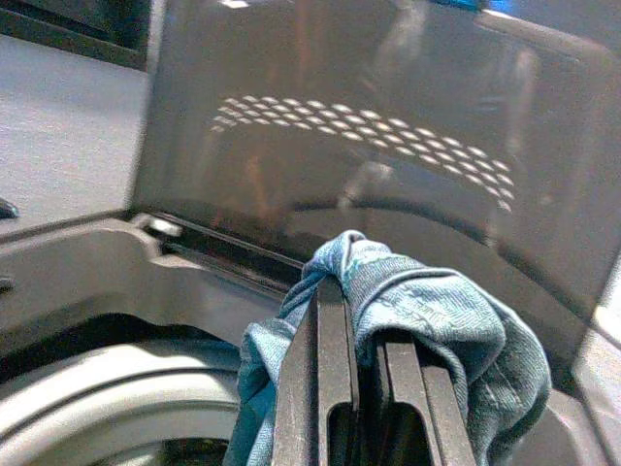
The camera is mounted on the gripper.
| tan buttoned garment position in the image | tan buttoned garment not found |
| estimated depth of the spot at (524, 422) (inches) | 3.5 |
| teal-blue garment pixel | (437, 319) |
